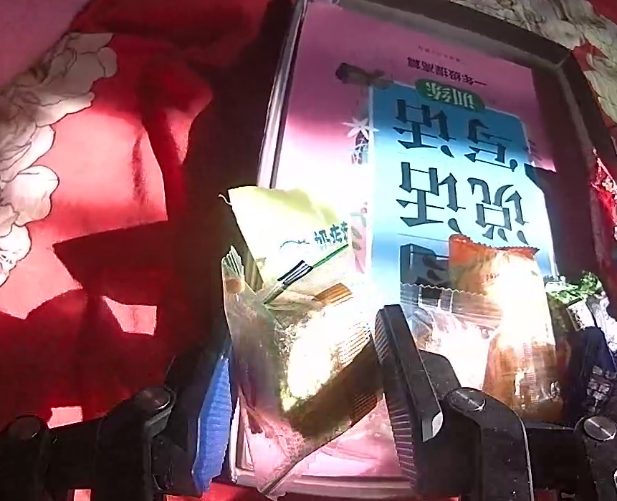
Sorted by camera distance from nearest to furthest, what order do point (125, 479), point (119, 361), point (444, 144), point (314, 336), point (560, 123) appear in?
point (125, 479)
point (314, 336)
point (119, 361)
point (444, 144)
point (560, 123)

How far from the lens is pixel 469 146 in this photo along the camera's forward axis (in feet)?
0.816

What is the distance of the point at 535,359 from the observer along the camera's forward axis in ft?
0.569

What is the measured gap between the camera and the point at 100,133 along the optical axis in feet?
0.698

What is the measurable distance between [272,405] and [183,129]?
16.4cm

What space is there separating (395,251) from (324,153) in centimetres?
6.2

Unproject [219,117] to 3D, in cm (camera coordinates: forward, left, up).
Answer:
(22.1, 4.7, 6.9)

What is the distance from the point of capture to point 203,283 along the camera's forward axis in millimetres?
184

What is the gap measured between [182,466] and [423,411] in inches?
1.81

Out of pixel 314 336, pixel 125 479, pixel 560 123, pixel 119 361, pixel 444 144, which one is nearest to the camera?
pixel 125 479

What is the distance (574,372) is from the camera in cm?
17.0

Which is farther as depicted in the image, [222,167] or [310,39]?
[310,39]

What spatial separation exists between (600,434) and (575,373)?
12.8cm

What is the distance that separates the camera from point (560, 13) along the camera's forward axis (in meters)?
0.369

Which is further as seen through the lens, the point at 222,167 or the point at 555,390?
the point at 222,167

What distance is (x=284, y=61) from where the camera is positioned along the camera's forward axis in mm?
214

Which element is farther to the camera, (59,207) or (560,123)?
(560,123)

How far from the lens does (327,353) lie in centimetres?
10.4

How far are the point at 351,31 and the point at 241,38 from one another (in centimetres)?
7.9

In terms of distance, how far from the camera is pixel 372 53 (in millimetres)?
264

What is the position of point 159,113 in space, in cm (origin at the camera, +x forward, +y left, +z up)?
(22.3, 8.2, 7.3)

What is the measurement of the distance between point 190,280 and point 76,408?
0.075m

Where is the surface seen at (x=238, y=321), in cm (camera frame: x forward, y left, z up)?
(10.5, 1.7, -1.7)
